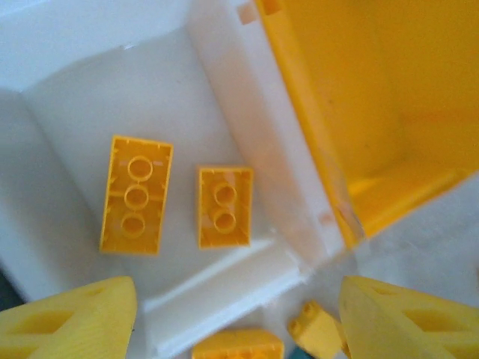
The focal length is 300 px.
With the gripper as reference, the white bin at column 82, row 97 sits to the left.
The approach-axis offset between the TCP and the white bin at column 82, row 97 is 101 millimetres.
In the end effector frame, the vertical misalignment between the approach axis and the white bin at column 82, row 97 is 42 millimetres up.
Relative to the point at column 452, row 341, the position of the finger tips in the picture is higher.
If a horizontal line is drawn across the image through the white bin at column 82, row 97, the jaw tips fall below it.
